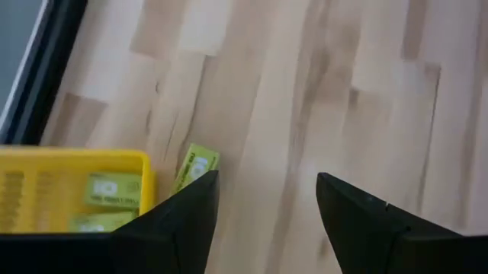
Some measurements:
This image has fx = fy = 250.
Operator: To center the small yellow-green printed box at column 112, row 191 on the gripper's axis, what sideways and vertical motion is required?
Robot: left by 13.2 centimeters, down by 6.5 centimeters
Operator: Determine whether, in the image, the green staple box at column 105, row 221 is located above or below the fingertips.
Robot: below
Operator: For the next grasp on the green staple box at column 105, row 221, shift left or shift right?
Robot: left
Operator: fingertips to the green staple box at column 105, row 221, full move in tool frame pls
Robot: left by 13.8 centimeters, down by 9.1 centimeters, forward by 8.6 centimeters
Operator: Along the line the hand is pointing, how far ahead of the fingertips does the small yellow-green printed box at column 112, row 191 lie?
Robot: about 9.6 centimeters
